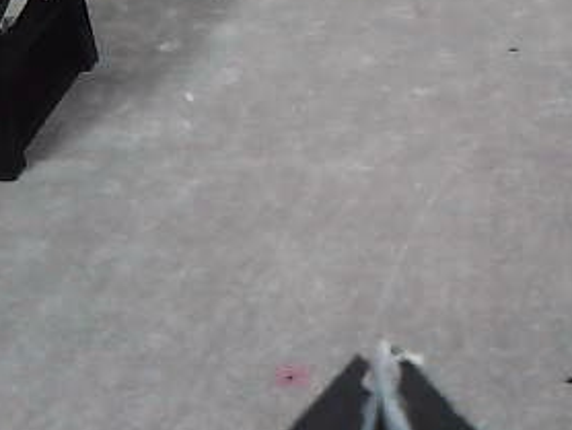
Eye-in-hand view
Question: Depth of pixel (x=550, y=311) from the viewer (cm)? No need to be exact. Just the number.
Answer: 31

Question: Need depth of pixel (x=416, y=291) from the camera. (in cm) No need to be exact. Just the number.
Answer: 32

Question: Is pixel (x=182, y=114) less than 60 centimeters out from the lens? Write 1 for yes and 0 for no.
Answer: 1

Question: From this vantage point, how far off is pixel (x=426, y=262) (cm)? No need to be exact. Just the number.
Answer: 34

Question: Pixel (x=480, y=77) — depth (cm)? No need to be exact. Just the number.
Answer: 45

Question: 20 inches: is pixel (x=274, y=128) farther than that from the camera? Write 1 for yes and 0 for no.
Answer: 0

